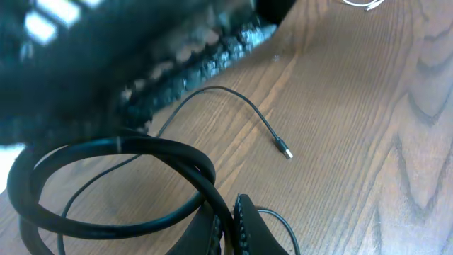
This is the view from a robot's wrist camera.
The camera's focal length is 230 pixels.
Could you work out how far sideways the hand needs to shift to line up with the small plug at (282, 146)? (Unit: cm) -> right by 8.1 cm
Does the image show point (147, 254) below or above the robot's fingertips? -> below
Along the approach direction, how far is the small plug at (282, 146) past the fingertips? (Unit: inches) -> 9.1 in
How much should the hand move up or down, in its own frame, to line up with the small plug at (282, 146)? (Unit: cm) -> down by 10.6 cm
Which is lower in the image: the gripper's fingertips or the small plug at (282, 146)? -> the gripper's fingertips
